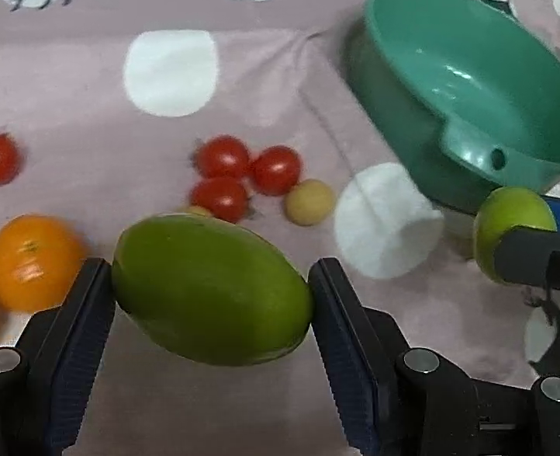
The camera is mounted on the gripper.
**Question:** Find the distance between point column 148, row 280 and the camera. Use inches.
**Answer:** The depth is 4.0 in.

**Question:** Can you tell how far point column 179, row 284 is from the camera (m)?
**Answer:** Point column 179, row 284 sits about 0.101 m away.

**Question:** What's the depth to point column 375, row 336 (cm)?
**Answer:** It's roughly 9.2 cm from the lens.

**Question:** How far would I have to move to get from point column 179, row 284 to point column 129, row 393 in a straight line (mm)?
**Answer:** My estimate is 122 mm.

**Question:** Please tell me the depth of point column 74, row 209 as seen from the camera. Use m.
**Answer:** It's roughly 0.241 m from the lens.

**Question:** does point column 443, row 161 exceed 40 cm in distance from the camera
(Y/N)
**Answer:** N

